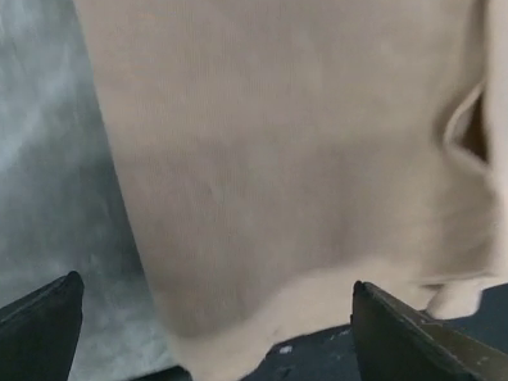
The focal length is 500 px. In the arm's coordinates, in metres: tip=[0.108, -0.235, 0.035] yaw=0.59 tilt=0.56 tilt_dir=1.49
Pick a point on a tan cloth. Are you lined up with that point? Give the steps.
Tan cloth: pixel (293, 67)
Spot straight below the gripper: (194, 255)
Offset right in the picture ≈ 0.034 m
Offset up in the picture ≈ 0.059 m
Picture right, in the arm's axes = (cos(yaw), sin(yaw)) = (cos(0.59), sin(0.59)) = (0.831, 0.556)
Picture up, in the arm's axes = (-sin(yaw), cos(yaw)) = (-0.556, 0.831)
Move = offset right * picture right + offset up * picture up = 0.034 * (0.831, 0.556) + 0.059 * (-0.556, 0.831) = (-0.005, 0.068) m
New position = tip + move = (0.108, -0.235) + (-0.005, 0.068) = (0.103, -0.167) m
Length of the move = sqrt((-0.005)^2 + 0.068^2) = 0.068 m
Lined up (within 0.02 m)? 0.068 >= 0.02, so no
